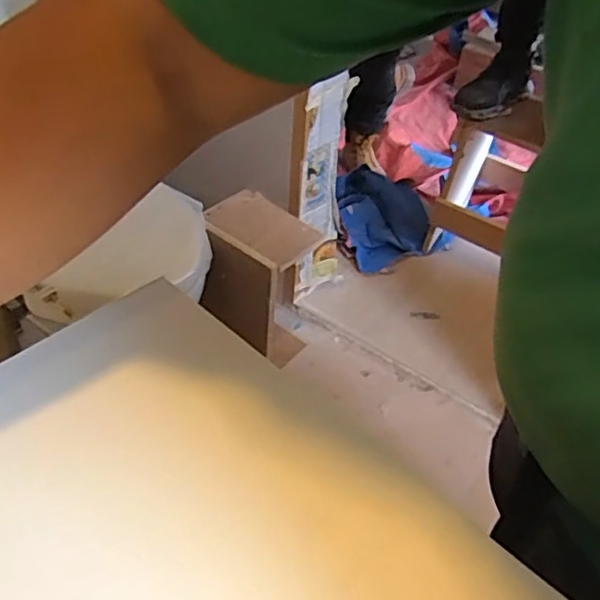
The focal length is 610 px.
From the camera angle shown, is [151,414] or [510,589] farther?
[151,414]

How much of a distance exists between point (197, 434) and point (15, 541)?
0.096m

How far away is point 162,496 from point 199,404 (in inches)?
2.13

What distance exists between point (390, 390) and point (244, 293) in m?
0.499

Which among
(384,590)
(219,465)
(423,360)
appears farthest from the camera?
(423,360)

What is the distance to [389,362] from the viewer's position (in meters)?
1.554

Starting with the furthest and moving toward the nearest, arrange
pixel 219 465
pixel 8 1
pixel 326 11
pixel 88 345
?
1. pixel 8 1
2. pixel 88 345
3. pixel 219 465
4. pixel 326 11

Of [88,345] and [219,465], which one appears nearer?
[219,465]

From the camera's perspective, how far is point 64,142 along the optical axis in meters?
0.239

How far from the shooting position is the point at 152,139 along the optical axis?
0.260m

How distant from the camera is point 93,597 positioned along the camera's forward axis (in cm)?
26.2

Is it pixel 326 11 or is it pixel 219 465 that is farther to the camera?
pixel 219 465

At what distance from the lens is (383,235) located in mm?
1844

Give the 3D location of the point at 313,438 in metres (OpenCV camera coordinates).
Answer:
(0.007, 0.075, 0.327)

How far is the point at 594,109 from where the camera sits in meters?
0.226

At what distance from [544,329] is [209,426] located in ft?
0.595

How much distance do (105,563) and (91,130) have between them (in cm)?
19.0

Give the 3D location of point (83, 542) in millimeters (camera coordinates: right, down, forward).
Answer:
(-100, 112, 279)

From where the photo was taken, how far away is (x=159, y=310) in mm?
379

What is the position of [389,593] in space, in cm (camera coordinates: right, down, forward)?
(3.9, 12.9, 26.7)

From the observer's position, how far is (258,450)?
0.319m

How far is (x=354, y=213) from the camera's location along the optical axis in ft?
5.953

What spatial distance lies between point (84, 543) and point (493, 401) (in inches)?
52.16
